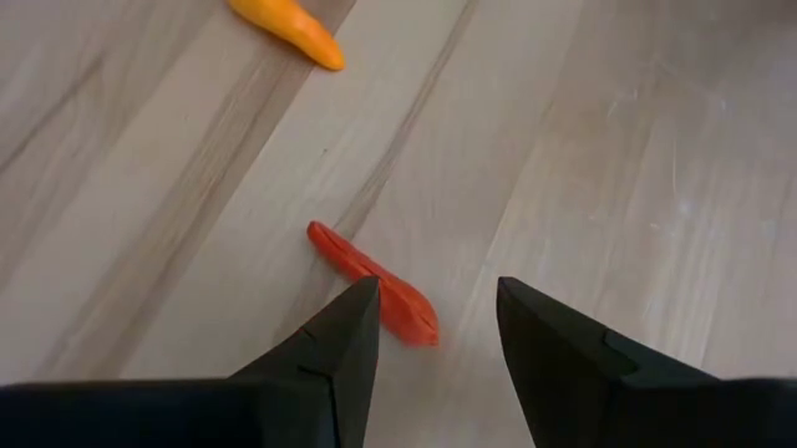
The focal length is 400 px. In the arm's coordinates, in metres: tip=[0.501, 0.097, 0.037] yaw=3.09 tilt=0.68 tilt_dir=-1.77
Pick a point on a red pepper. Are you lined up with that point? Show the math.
Red pepper: pixel (406, 310)
Where the gripper would land if lowered straight down: (423, 306)
Offset right in the image ≈ -0.006 m
Offset up in the image ≈ -0.001 m
Image right, in the arm's axes = (cos(yaw), sin(yaw)) = (cos(3.09), sin(3.09)) = (-0.999, 0.052)
Image up, in the arm's axes = (-sin(yaw), cos(yaw)) = (-0.052, -0.999)
Move = offset right · image right + offset up · image up = -0.006 · (-0.999, 0.052) + (-0.001) · (-0.052, -0.999) = (0.006, 0.001) m
Goal = tip + move = (0.501, 0.097) + (0.006, 0.001) = (0.507, 0.098) m
Length of the move = √(0.006² + 0.001²) = 0.006 m
Lined up (within 0.02 m)? 0.006 < 0.02, so yes
